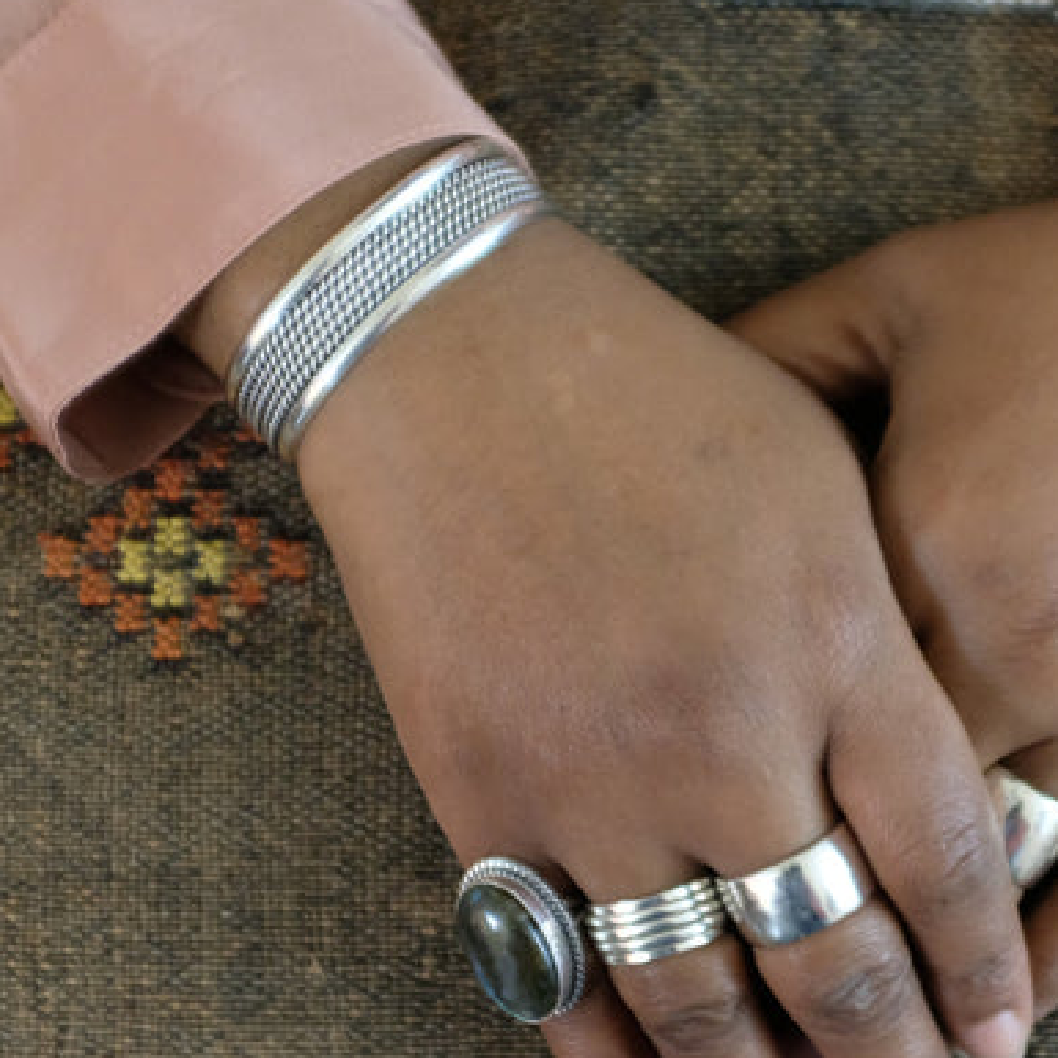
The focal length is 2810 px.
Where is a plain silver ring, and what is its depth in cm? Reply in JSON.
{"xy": [801, 891], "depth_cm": 43.0}
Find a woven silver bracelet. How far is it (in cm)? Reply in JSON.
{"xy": [375, 281], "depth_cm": 44.0}
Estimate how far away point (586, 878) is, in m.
0.432
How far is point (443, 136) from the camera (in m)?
0.447
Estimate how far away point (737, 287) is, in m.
0.509
